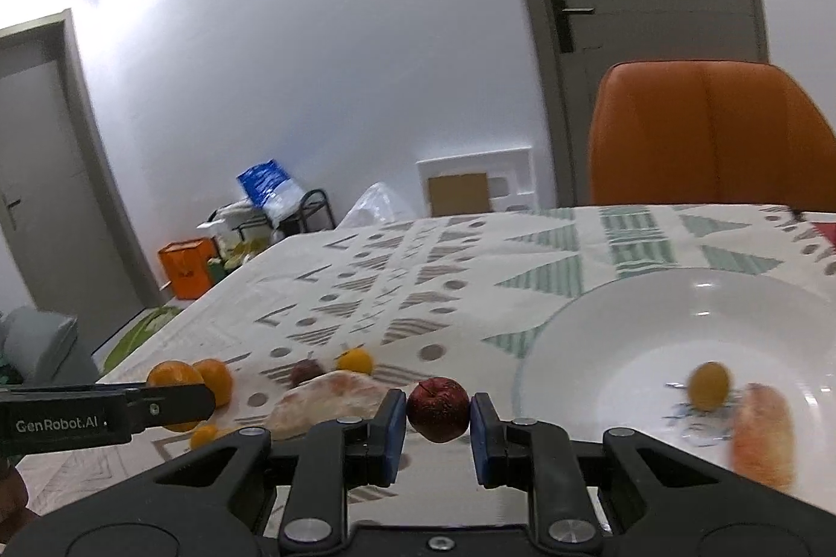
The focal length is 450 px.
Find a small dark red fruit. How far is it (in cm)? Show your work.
Position in the image: (438, 408)
Opposite edges: (438, 377), (438, 443)
Size in pixels = 443 − 377 = 66 px
Actual size ≈ 1.9 cm
Distance = focal length × actual size / size in pixels = 450 × 1.9 / 66 = 13.0 cm
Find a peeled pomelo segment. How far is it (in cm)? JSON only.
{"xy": [325, 403], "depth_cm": 27.6}
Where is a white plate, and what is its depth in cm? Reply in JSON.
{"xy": [658, 317], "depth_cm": 26.6}
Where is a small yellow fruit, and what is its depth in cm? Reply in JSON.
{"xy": [710, 385], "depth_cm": 20.5}
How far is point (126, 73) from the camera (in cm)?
196.4
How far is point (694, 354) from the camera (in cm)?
24.8
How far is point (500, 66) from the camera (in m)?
1.53
